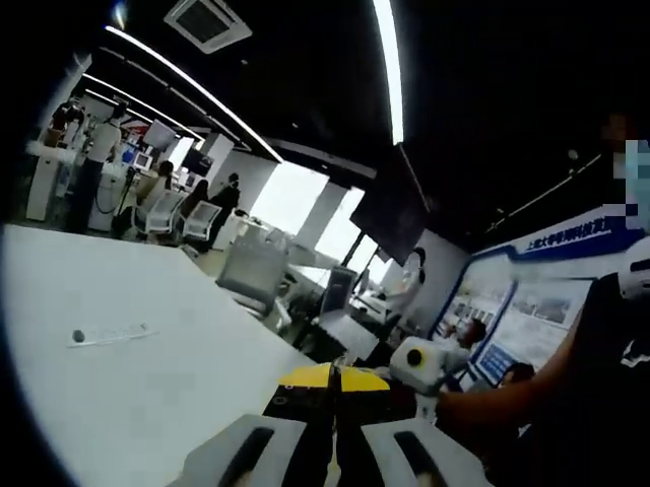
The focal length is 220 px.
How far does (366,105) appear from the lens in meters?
2.185

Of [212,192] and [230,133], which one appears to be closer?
[230,133]

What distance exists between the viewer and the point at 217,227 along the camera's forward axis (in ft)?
10.092

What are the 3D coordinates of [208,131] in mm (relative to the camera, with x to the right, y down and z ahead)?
(-3753, -3946, 4615)

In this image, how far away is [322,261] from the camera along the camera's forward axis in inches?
175.13

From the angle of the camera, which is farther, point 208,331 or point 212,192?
point 212,192

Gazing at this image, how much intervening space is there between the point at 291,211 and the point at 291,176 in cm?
101.4

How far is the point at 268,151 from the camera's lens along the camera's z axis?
485.9 centimetres

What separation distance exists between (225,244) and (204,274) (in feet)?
10.971

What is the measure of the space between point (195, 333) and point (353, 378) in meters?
0.620

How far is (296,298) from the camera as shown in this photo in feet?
7.512

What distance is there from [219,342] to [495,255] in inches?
144.75

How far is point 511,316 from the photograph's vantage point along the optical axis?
1.569 m

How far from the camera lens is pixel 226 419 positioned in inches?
12.64

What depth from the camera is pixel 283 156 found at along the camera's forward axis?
16.595 feet

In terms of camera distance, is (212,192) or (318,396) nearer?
(318,396)

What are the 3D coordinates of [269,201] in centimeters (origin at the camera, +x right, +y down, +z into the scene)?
(-171.9, -164.8, 524.9)
